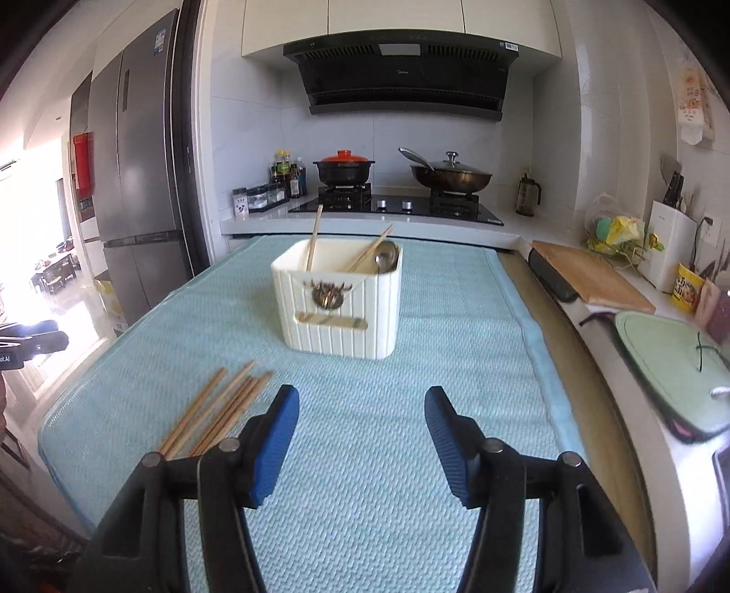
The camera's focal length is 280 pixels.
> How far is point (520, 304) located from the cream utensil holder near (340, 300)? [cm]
The distance from point (520, 304) to the cream utensil holder near (340, 300) is 38.4 cm.
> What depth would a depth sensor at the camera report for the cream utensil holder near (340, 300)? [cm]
Seen from the camera, the cream utensil holder near (340, 300) lies at a depth of 33.1 cm.
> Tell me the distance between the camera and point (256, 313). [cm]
The photo places point (256, 313) at a depth of 48.5 cm.
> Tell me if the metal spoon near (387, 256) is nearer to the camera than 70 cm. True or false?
true
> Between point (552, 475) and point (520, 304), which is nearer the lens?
Between point (520, 304) and point (552, 475), the one closer to the camera is point (552, 475).
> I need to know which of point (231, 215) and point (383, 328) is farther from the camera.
Between point (231, 215) and point (383, 328), the greater distance from the camera belongs to point (231, 215).
